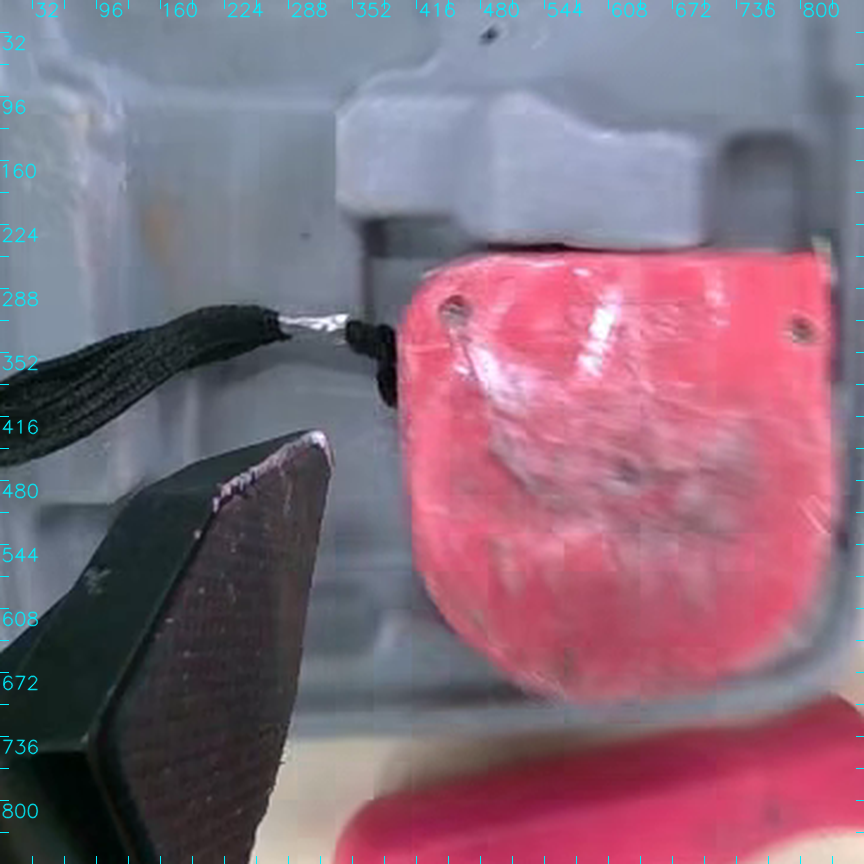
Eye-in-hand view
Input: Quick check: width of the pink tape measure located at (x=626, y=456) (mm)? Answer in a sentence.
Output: I'd put it at 52mm.
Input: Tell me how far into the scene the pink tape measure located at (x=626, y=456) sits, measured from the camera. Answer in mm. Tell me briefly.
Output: 109mm, roughly.
